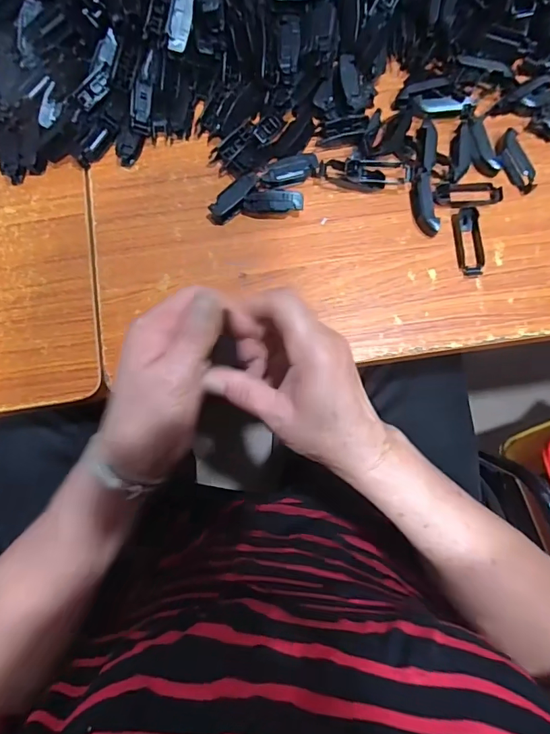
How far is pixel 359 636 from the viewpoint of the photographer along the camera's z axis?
0.786ft

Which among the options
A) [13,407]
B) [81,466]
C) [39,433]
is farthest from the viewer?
[39,433]

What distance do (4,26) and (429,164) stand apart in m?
0.367

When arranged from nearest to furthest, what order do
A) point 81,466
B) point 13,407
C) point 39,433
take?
point 81,466
point 13,407
point 39,433

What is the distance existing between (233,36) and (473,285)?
0.920 ft

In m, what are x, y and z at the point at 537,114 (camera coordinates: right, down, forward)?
(0.223, -0.215, 0.374)

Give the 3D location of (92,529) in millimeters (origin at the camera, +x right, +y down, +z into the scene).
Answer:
(-115, 102, 276)

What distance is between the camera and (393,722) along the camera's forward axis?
203 mm

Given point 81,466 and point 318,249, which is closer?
point 81,466

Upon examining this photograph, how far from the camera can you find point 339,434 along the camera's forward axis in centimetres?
27.2

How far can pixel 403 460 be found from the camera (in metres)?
0.286

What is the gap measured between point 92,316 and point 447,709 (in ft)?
1.135

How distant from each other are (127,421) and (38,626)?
0.448 feet

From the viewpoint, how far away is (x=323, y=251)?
37.1cm

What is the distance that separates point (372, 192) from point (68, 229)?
10.28 inches

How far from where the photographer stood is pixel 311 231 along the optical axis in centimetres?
37.4

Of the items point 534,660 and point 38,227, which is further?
point 38,227

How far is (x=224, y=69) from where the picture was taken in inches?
14.88

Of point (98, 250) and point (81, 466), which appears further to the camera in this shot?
point (98, 250)

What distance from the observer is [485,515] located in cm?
29.9

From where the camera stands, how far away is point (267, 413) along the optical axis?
0.925 ft

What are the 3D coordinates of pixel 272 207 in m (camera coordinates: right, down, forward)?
(-0.002, -0.132, 0.364)

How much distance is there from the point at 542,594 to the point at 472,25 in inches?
17.15
